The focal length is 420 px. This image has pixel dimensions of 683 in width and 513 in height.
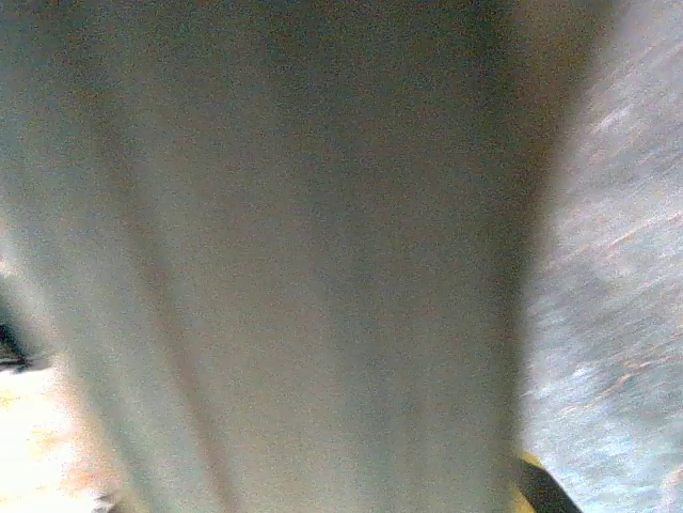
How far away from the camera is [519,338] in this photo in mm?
355

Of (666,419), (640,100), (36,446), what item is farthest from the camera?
(36,446)

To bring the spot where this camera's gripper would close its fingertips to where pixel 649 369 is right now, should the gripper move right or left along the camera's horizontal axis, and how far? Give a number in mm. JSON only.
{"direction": "right", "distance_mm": 218}

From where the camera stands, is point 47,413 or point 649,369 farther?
point 47,413

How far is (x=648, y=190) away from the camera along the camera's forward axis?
1.026 feet

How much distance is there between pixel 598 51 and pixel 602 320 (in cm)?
22.3

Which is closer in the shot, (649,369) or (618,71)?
(649,369)

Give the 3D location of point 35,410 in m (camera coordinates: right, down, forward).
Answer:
(-0.509, 0.259, 0.678)

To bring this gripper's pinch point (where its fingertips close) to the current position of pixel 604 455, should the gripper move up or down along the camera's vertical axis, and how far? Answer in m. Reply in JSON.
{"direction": "down", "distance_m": 0.115}

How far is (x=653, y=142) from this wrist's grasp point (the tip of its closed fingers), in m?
0.344

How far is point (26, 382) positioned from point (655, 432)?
83.3 cm

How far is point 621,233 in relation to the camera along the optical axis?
0.319 meters

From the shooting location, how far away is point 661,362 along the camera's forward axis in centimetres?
29.4

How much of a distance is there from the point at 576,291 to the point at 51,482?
2.736 feet

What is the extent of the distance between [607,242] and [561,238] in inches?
1.30

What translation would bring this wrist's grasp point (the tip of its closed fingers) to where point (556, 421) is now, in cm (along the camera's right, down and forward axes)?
(16.6, 9.8, 23.3)

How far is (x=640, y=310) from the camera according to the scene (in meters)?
0.305

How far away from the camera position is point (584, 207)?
33.7cm

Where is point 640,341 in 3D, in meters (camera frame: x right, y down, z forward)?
(0.216, 0.065, 0.302)

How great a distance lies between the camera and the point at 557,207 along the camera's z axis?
0.349 metres

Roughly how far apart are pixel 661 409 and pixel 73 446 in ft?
2.761

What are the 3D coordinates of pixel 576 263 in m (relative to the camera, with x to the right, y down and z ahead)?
(0.186, 0.008, 0.334)

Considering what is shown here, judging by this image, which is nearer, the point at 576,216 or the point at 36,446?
the point at 576,216

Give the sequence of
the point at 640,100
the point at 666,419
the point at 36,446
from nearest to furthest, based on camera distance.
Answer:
the point at 666,419 → the point at 640,100 → the point at 36,446

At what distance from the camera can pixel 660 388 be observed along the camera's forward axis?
0.292m

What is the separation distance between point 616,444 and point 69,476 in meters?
0.818

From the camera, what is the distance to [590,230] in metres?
0.332
